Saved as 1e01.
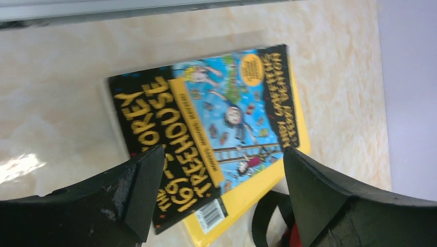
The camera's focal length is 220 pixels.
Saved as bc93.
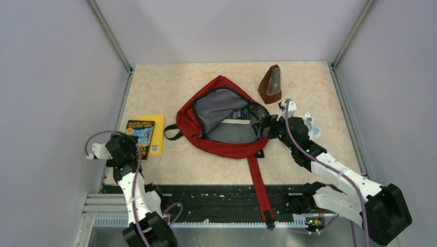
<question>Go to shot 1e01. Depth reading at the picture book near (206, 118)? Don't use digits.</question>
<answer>Nineteen centimetres.</answer>
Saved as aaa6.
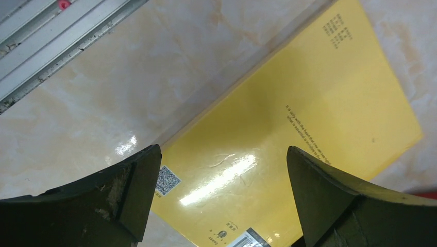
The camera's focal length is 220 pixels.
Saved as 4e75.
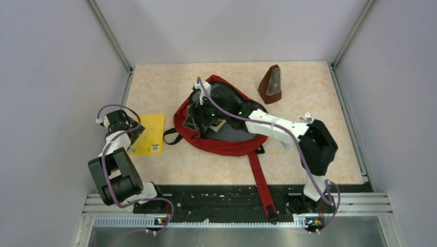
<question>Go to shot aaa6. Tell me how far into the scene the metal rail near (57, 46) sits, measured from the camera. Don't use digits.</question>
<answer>Fourteen centimetres.</answer>
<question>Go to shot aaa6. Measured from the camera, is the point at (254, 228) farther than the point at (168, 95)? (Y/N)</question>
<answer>Y.</answer>
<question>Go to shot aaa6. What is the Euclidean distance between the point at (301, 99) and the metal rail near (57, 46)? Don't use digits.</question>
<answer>Seventeen centimetres.</answer>
